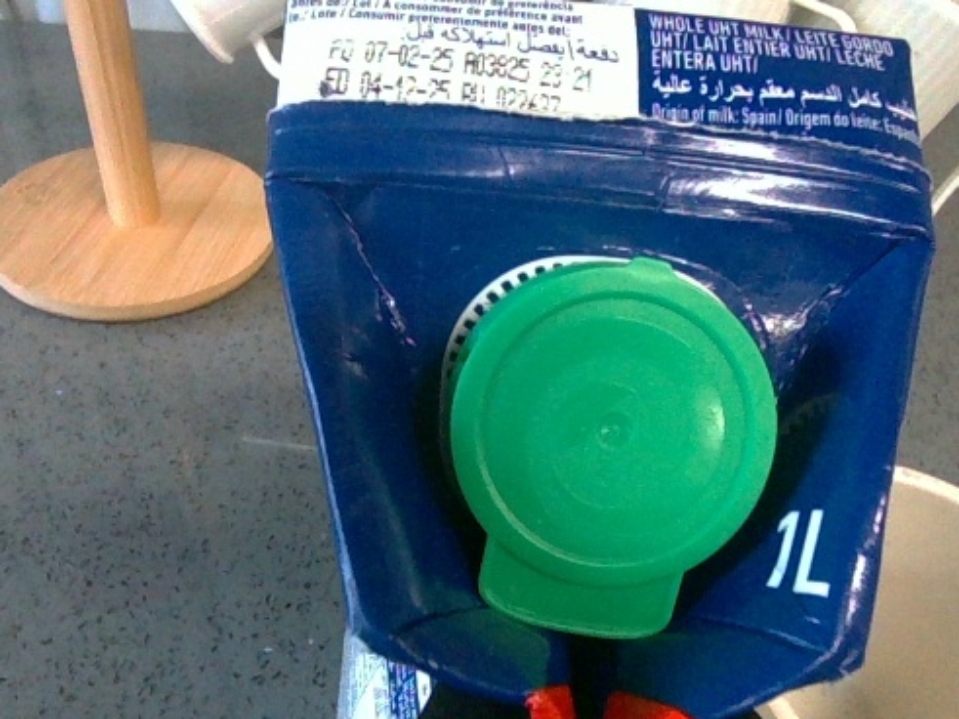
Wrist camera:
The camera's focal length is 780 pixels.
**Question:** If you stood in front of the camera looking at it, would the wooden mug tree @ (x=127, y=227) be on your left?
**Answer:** no

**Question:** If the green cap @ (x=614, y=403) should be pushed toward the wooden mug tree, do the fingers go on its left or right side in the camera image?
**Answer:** right

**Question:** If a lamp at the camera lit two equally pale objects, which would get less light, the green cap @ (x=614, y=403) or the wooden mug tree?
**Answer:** the wooden mug tree

